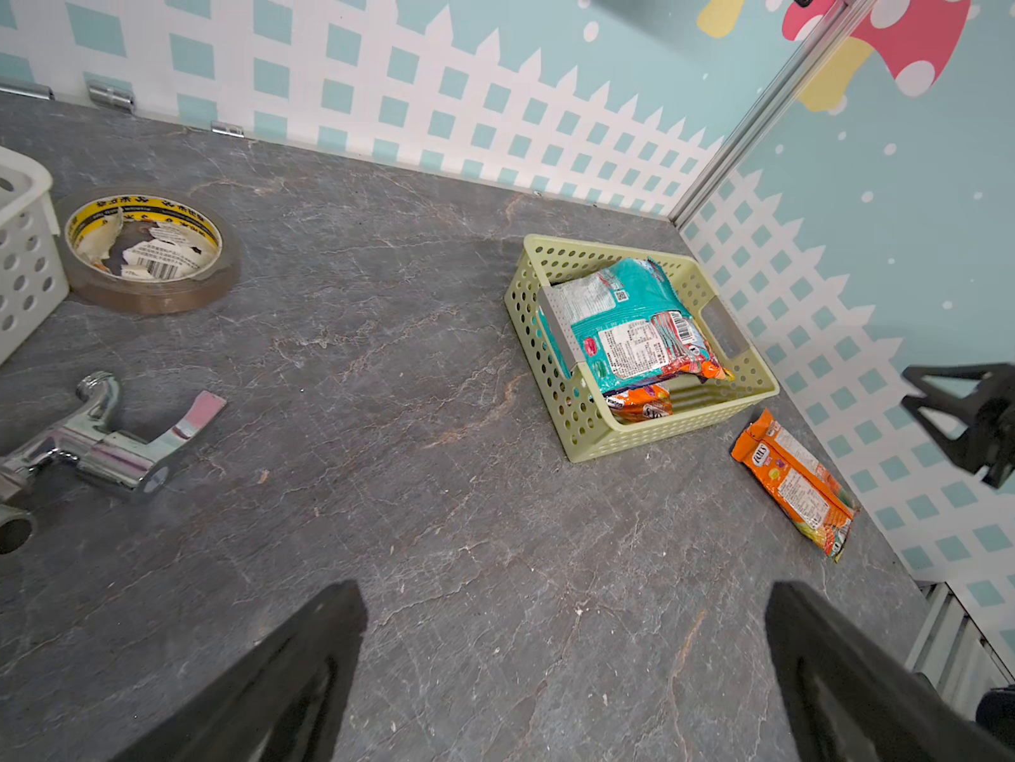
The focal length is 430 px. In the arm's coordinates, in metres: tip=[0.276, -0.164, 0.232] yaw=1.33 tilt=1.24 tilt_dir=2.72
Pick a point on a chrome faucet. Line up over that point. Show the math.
Chrome faucet: pixel (75, 449)
Where the gripper would land: (376, 709)
Error right in the picture ~ -0.182 m
Error up in the picture ~ 0.093 m
Picture right, in the arm's axes = (cos(yaw), sin(yaw)) = (cos(1.33), sin(1.33)) = (0.238, 0.971)
Picture up, in the arm's axes = (-sin(yaw), cos(yaw)) = (-0.971, 0.238)
Move = error right * picture right + error up * picture up = -0.182 * (0.238, 0.971) + 0.093 * (-0.971, 0.238) = (-0.134, -0.155) m
Goal = tip + move = (0.276, -0.164) + (-0.134, -0.155) = (0.142, -0.319) m
Distance to move = sqrt((-0.134)**2 + (-0.155)**2) = 0.205 m
Already lined up (within 0.02 m)? 0.205 >= 0.02, so no
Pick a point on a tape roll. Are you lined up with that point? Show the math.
Tape roll: pixel (153, 298)
Where the gripper would land: (376, 709)
Error right in the picture ~ -0.205 m
Error up in the picture ~ 0.200 m
Picture right, in the arm's axes = (cos(yaw), sin(yaw)) = (cos(1.33), sin(1.33)) = (0.238, 0.971)
Picture up, in the arm's axes = (-sin(yaw), cos(yaw)) = (-0.971, 0.238)
Move = error right * picture right + error up * picture up = -0.205 * (0.238, 0.971) + 0.200 * (-0.971, 0.238) = (-0.243, -0.151) m
Goal = tip + move = (0.276, -0.164) + (-0.243, -0.151) = (0.033, -0.315) m
Distance to move = sqrt((-0.243)**2 + (-0.151)**2) = 0.286 m
Lined up (within 0.02 m)? 0.286 >= 0.02, so no
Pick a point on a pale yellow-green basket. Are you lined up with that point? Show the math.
Pale yellow-green basket: pixel (601, 435)
Where the gripper would land: (376, 709)
Error right in the picture ~ 0.126 m
Error up in the picture ~ 0.174 m
Picture right, in the arm's axes = (cos(yaw), sin(yaw)) = (cos(1.33), sin(1.33)) = (0.238, 0.971)
Picture up, in the arm's axes = (-sin(yaw), cos(yaw)) = (-0.971, 0.238)
Move = error right * picture right + error up * picture up = 0.126 * (0.238, 0.971) + 0.174 * (-0.971, 0.238) = (-0.139, 0.164) m
Goal = tip + move = (0.276, -0.164) + (-0.139, 0.164) = (0.137, 0.000) m
Distance to move = sqrt((-0.139)**2 + 0.164**2) = 0.215 m
Lined up (within 0.02 m)? 0.215 >= 0.02, so no
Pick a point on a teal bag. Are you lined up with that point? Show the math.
Teal bag: pixel (635, 324)
Where the gripper would land: (376, 709)
Error right in the picture ~ 0.155 m
Error up in the picture ~ 0.287 m
Picture right, in the arm's axes = (cos(yaw), sin(yaw)) = (cos(1.33), sin(1.33)) = (0.238, 0.971)
Picture up, in the arm's axes = (-sin(yaw), cos(yaw)) = (-0.971, 0.238)
Move = error right * picture right + error up * picture up = 0.155 * (0.238, 0.971) + 0.287 * (-0.971, 0.238) = (-0.242, 0.219) m
Goal = tip + move = (0.276, -0.164) + (-0.242, 0.219) = (0.034, 0.055) m
Distance to move = sqrt((-0.242)**2 + 0.219**2) = 0.326 m
Lined up (within 0.02 m)? 0.326 >= 0.02, so no
